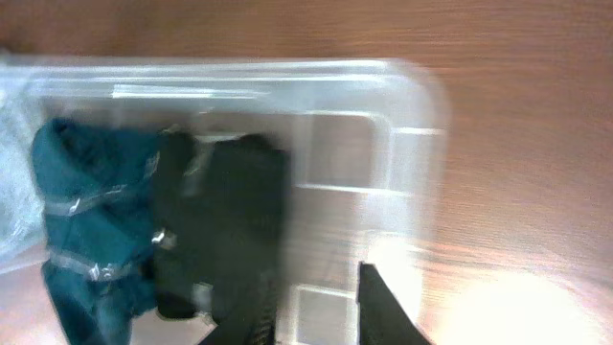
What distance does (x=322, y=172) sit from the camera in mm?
293

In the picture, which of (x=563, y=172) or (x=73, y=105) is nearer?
(x=563, y=172)

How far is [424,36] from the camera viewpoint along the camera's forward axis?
0.261m

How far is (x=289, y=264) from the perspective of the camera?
12.31 inches

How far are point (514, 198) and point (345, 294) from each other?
0.569 ft

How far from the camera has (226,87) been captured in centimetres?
30.7

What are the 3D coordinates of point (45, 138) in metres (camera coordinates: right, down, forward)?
(-0.227, -0.029, 0.271)

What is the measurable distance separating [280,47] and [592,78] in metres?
0.253

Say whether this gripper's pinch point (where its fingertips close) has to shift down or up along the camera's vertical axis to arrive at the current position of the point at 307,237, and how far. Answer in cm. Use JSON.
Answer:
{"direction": "down", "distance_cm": 3.0}

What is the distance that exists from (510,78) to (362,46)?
0.402 feet

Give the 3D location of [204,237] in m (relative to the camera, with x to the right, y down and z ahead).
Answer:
(-0.084, 0.056, 0.264)

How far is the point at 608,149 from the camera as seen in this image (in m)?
0.239

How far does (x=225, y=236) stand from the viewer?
0.850ft

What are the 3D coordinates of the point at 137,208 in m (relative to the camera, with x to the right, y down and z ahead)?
(-0.153, 0.034, 0.285)

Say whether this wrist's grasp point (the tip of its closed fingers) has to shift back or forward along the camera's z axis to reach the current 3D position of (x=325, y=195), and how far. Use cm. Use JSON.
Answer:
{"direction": "forward", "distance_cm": 20.1}

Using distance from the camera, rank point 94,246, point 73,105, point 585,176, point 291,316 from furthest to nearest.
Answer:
point 73,105
point 291,316
point 94,246
point 585,176

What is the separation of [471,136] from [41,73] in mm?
469

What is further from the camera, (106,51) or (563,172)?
(106,51)

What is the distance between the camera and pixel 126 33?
0.329m

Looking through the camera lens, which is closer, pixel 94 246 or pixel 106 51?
pixel 94 246

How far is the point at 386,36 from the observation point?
0.879ft

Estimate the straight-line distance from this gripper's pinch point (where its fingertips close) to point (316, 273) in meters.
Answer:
0.223

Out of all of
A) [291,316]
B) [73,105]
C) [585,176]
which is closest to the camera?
[585,176]

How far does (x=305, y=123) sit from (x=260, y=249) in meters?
0.121

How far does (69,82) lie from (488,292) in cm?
48.6

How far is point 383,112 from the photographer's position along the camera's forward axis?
0.275 meters

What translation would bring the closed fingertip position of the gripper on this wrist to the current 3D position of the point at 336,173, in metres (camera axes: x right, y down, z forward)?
(0.031, -0.032, 0.196)
